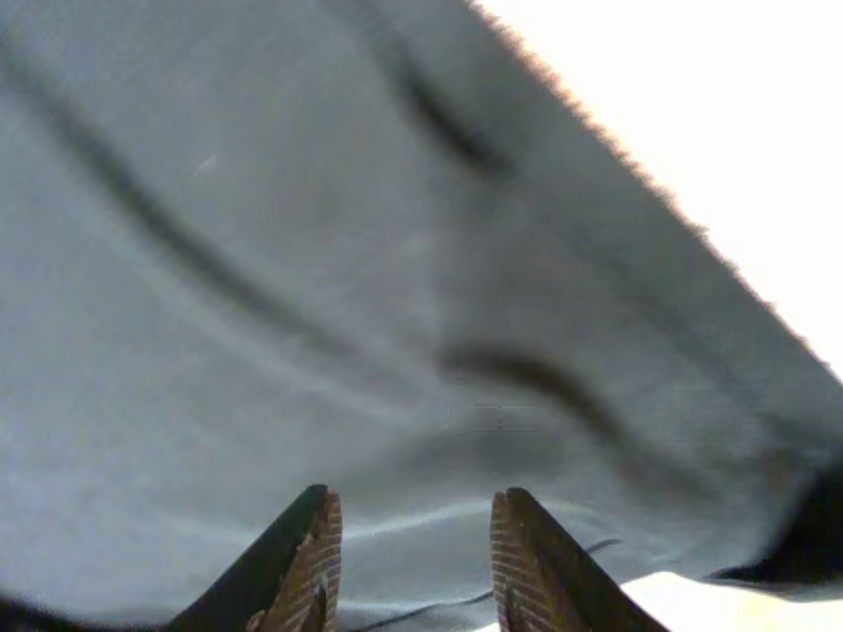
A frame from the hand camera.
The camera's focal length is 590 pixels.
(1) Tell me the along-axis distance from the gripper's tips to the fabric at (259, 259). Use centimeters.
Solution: 6.1
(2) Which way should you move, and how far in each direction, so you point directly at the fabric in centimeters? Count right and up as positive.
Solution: (-3.7, 2.1)
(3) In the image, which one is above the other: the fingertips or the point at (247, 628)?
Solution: the fingertips
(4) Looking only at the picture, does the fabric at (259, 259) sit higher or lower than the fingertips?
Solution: higher
